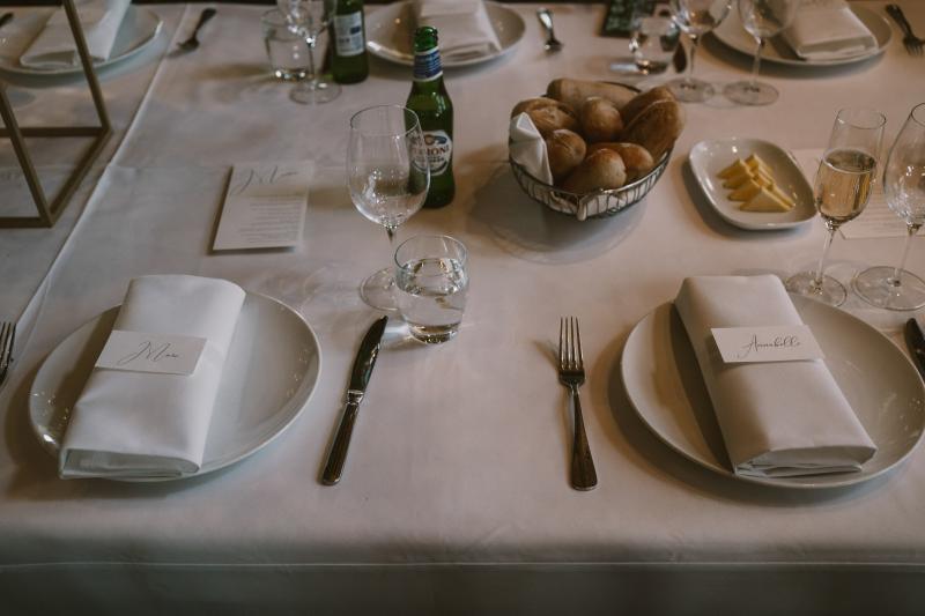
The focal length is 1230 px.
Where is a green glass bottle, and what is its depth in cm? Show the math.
Location: (434, 116)
Endpoints: (424, 26), (443, 203)
Size in pixels = √((443 − 424)² + (203 − 26)²) = 178 px
Physical size ≈ 20.0 cm
Distance = focal length × physical size / size in pixels = 1230 × 20.0 / 178 = 138.2 cm
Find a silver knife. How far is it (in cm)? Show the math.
Location: (354, 400)
Endpoints: (327, 484), (380, 318)
Size in pixels = √((380 − 327)² + (484 − 318)²) = 174 px
Physical size ≈ 16.3 cm
Distance = focal length × physical size / size in pixels = 1230 × 16.3 / 174 = 115.2 cm
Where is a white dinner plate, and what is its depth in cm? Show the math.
Location: (244, 385)
Endpoints: (29, 396), (318, 373)
Size in pixels = √((318 − 29)² + (396 − 373)²) = 290 px
Physical size ≈ 27.1 cm
Distance = focal length × physical size / size in pixels = 1230 × 27.1 / 290 = 114.9 cm
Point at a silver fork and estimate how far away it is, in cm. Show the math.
Location: (572, 381)
Endpoints: (565, 317), (584, 488)
Size in pixels = √((584 − 565)² + (488 − 317)²) = 172 px
Physical size ≈ 16.3 cm
Distance = focal length × physical size / size in pixels = 1230 × 16.3 / 172 = 116.6 cm
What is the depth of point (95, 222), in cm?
140.5
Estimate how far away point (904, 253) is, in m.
1.281
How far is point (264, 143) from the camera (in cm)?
155.8
